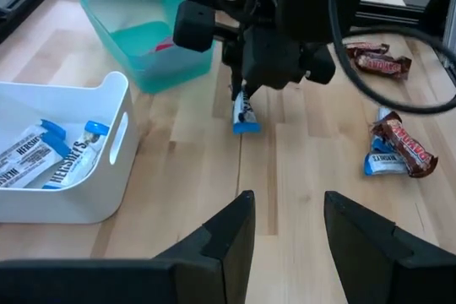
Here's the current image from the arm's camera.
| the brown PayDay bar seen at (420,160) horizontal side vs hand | Right |
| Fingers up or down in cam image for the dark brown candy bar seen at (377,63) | Up |
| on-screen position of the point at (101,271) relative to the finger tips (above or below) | Below |
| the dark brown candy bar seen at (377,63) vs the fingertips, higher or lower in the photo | Higher |
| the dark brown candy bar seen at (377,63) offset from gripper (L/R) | Right by 7 inches |
